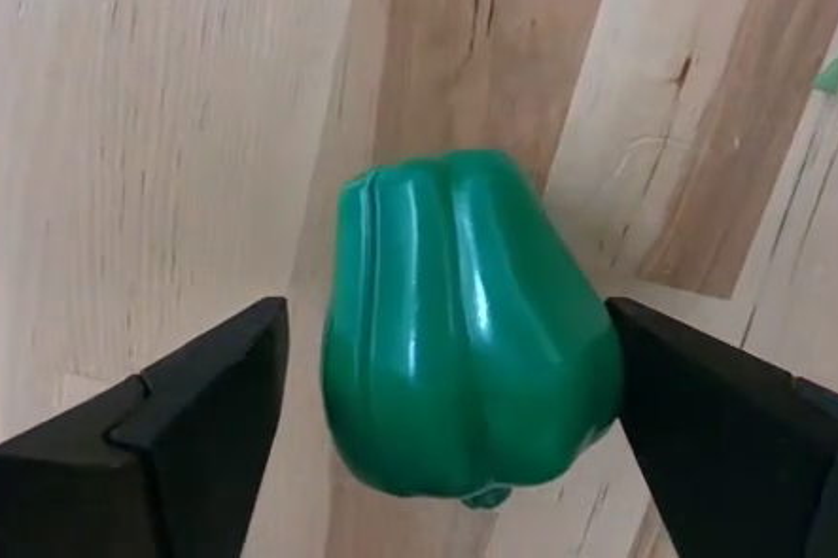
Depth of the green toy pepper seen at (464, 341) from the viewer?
Roughly 3.3 inches
